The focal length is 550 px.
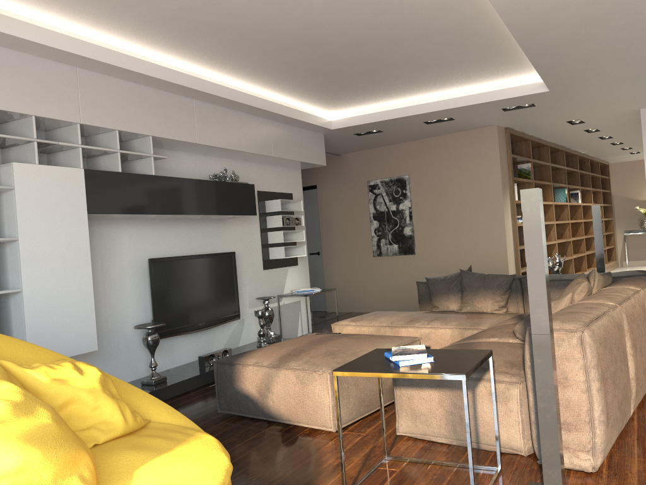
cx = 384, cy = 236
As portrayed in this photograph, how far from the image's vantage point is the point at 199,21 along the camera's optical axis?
3.77 m

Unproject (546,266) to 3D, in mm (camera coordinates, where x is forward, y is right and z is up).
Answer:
(2222, 648, -119)

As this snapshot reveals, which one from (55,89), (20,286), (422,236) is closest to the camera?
(20,286)

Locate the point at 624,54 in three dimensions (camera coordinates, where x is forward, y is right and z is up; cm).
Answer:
(467, 203, 153)

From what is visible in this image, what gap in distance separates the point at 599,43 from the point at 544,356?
3080mm

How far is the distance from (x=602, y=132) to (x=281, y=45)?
6.06 meters

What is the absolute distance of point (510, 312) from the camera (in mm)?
4746

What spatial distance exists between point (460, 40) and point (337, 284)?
5184 millimetres

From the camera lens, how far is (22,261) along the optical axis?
3.47 metres

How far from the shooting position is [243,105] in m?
5.34

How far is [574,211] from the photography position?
35.2ft

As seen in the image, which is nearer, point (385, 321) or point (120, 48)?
point (120, 48)

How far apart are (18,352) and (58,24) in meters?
2.39

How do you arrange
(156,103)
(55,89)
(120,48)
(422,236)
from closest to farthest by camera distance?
(55,89)
(120,48)
(156,103)
(422,236)

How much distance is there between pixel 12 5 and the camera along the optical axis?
3331mm

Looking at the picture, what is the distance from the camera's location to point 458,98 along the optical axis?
611cm

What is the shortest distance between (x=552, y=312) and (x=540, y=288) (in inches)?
46.4

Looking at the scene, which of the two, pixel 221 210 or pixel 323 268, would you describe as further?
pixel 323 268

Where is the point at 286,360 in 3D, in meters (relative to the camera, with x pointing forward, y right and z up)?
(3.51, -0.62, -0.78)

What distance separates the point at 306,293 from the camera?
6409 mm

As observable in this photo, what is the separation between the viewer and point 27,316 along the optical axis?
348 centimetres

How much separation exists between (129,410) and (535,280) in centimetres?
169
